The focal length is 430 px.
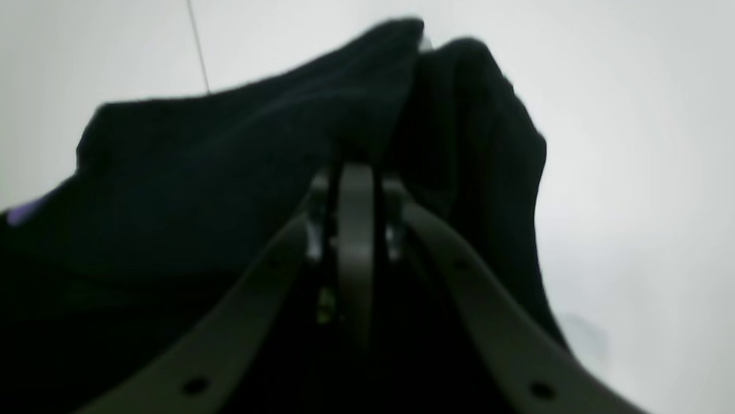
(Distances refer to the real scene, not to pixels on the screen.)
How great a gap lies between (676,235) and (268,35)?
0.669 feet

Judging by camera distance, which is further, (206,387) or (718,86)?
(718,86)

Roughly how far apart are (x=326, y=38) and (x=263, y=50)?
3.3 centimetres

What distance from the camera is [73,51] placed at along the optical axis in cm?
24.5

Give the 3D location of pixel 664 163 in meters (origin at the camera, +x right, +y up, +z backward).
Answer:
(0.120, 0.017, -0.176)

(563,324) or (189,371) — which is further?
(563,324)

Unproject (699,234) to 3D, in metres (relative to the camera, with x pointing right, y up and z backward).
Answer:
(0.133, -0.011, -0.171)

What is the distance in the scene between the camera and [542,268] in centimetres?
18.3

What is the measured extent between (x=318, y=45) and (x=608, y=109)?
0.434 ft

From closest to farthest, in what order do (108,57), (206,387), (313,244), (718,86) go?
(206,387) → (313,244) → (718,86) → (108,57)

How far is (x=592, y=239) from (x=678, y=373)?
6.3 cm

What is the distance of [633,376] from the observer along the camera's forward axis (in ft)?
0.567

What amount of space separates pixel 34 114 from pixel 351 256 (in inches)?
9.86

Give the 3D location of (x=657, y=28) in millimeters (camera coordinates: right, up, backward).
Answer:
(118, 72, -180)

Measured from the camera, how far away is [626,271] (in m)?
0.176

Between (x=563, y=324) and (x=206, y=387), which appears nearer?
(x=206, y=387)

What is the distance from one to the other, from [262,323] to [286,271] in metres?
0.016

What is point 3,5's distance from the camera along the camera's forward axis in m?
0.259

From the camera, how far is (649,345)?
6.78 inches

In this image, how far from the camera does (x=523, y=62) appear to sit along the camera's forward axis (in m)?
0.191

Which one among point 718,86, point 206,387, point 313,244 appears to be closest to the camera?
point 206,387

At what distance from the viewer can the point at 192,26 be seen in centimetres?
22.9

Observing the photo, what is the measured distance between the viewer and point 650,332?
0.173 metres
